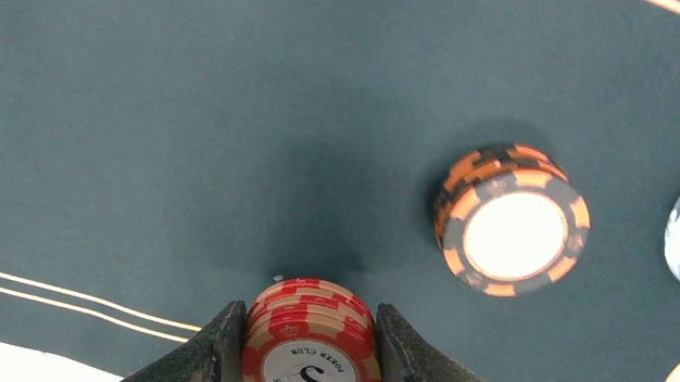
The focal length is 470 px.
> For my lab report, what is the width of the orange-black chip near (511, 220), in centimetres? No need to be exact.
4 centimetres
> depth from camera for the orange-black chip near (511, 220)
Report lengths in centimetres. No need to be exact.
13 centimetres
